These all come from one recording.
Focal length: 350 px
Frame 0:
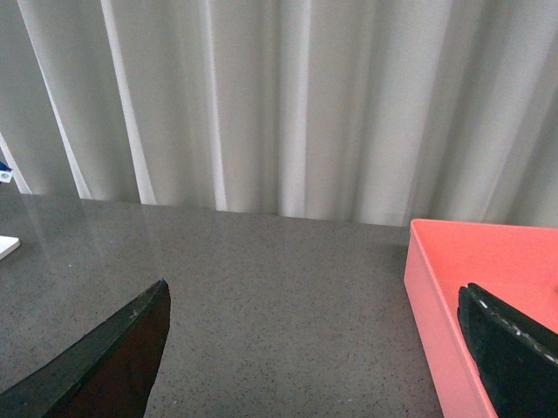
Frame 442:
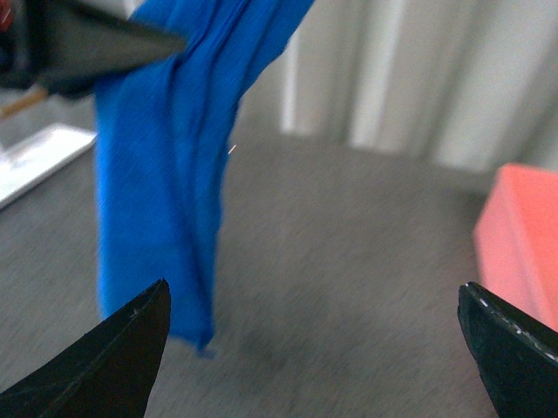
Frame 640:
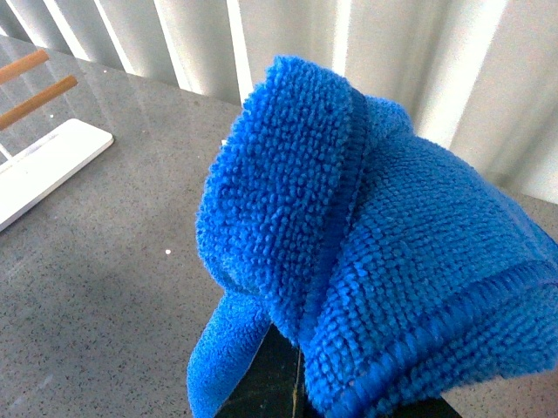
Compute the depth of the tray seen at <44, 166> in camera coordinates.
roughly 54.3 centimetres
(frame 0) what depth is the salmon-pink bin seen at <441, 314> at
roughly 36.4 centimetres
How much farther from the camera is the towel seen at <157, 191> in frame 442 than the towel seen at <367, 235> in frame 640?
10.9 centimetres
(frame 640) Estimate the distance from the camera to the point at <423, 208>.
roughly 6.5 centimetres
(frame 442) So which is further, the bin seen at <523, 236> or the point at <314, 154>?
the point at <314, 154>
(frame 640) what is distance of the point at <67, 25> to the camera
roughly 73.5 centimetres
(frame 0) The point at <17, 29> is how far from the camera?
roughly 61.2 centimetres
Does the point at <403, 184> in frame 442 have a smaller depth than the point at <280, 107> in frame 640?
no
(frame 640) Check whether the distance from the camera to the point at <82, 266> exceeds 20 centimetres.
yes
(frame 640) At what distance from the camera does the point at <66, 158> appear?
roughly 55.2 centimetres
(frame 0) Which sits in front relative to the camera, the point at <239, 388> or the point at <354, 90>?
the point at <239, 388>
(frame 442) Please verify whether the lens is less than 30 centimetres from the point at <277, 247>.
no
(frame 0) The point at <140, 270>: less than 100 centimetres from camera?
yes
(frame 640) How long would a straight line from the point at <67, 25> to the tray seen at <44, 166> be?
roughly 38.9 centimetres
